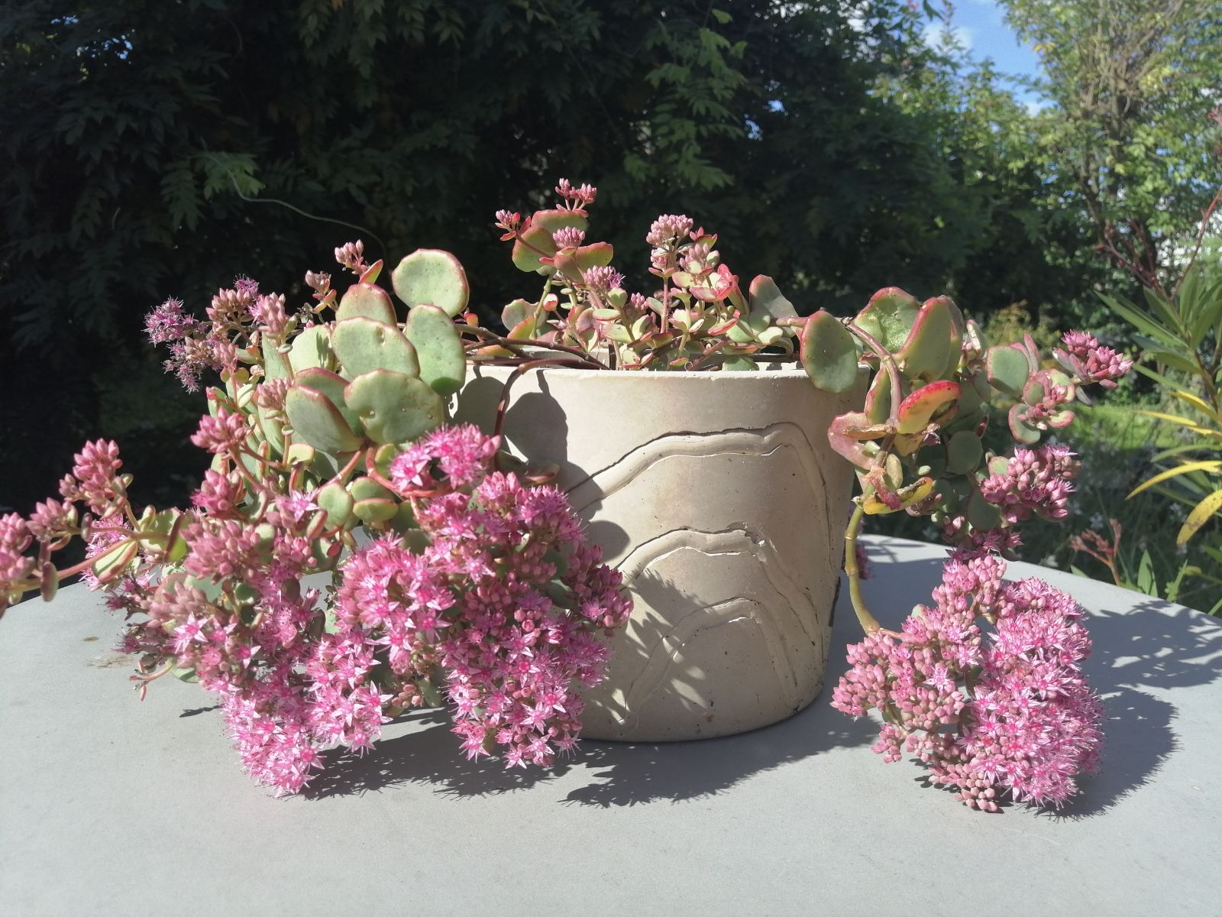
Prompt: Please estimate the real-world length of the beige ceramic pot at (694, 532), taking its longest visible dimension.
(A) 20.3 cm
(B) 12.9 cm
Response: B

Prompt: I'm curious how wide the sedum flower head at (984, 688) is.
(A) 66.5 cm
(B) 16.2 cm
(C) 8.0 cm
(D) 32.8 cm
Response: C

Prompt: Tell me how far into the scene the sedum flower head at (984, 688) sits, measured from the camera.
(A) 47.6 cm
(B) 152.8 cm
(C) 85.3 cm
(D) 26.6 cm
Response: A

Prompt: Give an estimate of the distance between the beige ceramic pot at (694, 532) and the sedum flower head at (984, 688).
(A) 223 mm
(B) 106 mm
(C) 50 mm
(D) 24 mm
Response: B

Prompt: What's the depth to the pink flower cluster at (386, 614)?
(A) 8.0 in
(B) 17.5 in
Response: B

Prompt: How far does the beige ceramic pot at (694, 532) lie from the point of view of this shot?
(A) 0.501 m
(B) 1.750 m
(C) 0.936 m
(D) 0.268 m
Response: A

